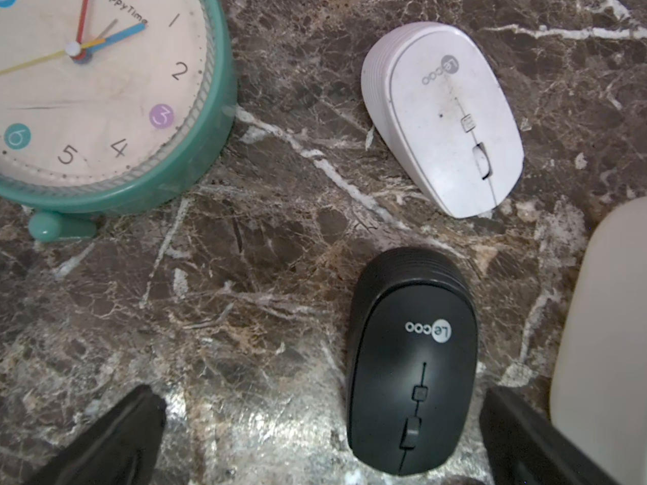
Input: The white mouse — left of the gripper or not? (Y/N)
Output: N.
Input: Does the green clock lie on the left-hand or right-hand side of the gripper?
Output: Left.
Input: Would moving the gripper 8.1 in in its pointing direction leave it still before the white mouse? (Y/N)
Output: N.
